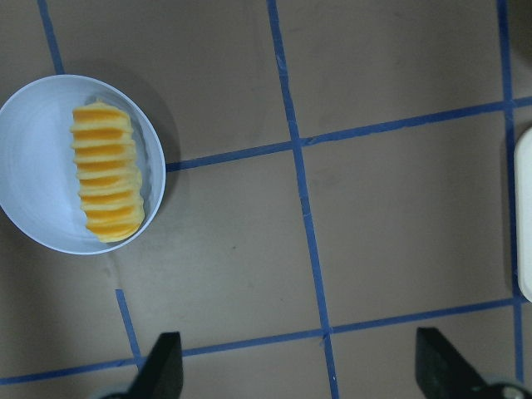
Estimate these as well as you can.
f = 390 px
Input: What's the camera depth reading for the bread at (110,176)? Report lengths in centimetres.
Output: 40.9cm
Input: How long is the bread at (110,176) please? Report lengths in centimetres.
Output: 15.2cm
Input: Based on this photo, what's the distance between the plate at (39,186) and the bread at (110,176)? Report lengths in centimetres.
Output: 11.0cm
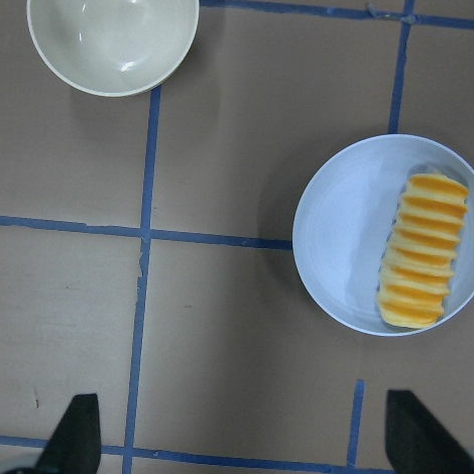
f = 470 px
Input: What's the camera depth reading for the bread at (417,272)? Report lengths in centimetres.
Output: 44.1cm
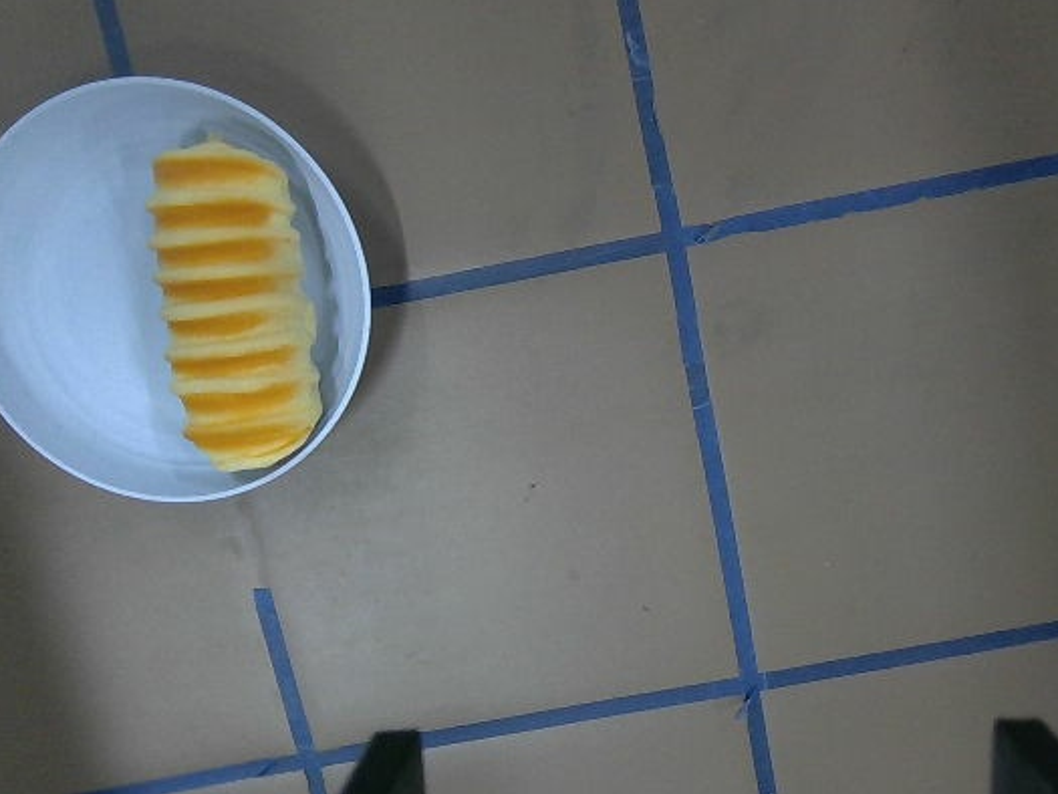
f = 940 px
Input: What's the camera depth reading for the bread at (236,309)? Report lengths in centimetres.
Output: 42.5cm
